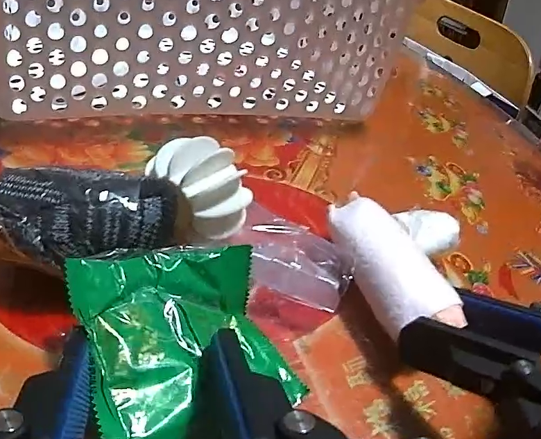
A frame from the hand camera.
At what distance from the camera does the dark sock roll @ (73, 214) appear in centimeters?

The depth is 12.3 centimeters.

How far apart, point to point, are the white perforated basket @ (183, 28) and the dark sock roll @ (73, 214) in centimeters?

Approximately 13.5 centimeters.

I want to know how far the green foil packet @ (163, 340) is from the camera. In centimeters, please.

Approximately 11.4 centimeters.

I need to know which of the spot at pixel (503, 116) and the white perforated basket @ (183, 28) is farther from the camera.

That would be the spot at pixel (503, 116).

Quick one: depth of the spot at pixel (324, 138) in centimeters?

Estimated at 29.6 centimeters.

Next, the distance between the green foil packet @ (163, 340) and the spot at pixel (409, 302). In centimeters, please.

roughly 9.5 centimeters

